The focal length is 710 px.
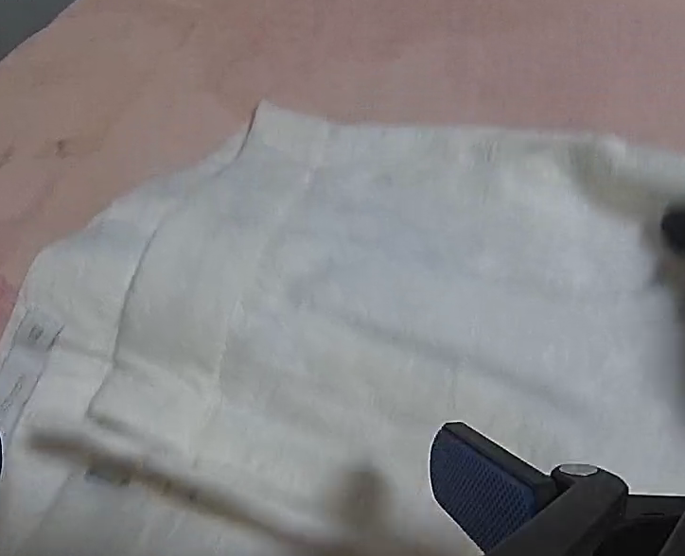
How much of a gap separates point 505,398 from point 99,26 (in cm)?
27.1

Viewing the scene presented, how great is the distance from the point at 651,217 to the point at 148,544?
0.681 feet

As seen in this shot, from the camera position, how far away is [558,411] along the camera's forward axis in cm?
18.7

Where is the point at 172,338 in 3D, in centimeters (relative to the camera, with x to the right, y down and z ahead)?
(-4.7, 1.7, 19.2)

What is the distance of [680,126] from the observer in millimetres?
319

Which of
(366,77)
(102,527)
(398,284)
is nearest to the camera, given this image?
(102,527)

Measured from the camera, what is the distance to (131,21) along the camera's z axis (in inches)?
12.95

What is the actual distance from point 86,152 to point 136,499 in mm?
149

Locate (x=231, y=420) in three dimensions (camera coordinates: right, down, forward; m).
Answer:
(-0.029, 0.038, 0.185)

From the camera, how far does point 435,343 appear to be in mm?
195

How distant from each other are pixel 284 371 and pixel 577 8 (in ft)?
0.985

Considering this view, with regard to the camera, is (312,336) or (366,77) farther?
(366,77)

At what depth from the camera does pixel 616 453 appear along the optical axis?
18.4 cm

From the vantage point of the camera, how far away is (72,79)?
30.1 cm

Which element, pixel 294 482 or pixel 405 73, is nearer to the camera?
pixel 294 482

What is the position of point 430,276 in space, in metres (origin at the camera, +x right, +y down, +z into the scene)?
(0.027, 0.000, 0.213)

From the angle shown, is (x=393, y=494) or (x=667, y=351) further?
(x=667, y=351)

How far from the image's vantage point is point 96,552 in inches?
6.83

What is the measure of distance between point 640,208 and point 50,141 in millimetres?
239

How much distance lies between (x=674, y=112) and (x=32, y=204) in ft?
1.001

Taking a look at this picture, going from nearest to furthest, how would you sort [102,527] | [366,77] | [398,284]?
[102,527] → [398,284] → [366,77]

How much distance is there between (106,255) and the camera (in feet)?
0.678

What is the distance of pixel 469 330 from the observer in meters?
0.200
